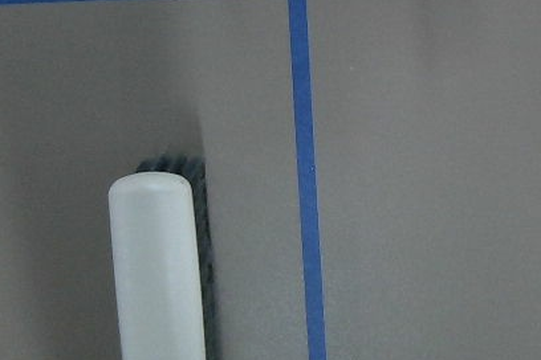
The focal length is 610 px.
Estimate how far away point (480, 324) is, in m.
0.35
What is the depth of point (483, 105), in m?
0.34
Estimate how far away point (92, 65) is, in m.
0.33
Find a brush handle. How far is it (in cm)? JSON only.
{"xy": [151, 207], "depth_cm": 27.9}
